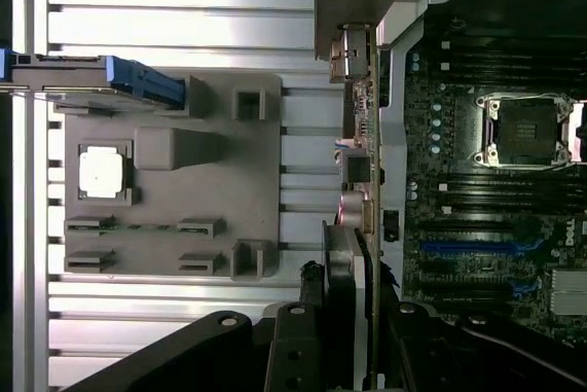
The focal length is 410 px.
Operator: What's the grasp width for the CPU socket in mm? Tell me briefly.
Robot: The width across the CPU socket works out to 82 millimetres.
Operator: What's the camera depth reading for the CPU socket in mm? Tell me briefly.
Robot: The range from the camera to the CPU socket is 395 millimetres.
